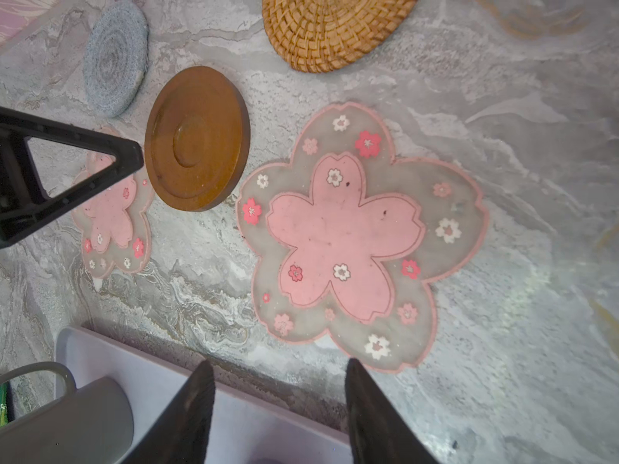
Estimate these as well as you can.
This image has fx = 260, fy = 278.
| more distant of the tray / the pink flower coaster | The tray. |
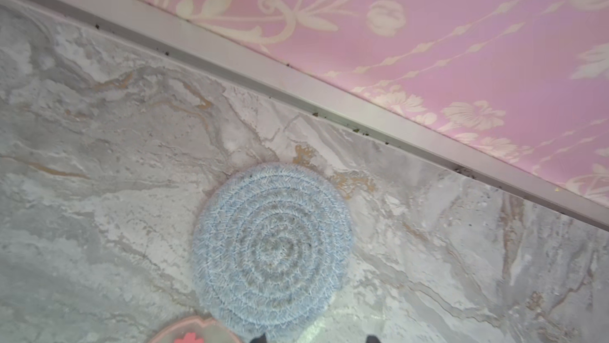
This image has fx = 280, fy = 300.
| more distant of the back wall rail / the grey-blue woven coaster | The back wall rail. |
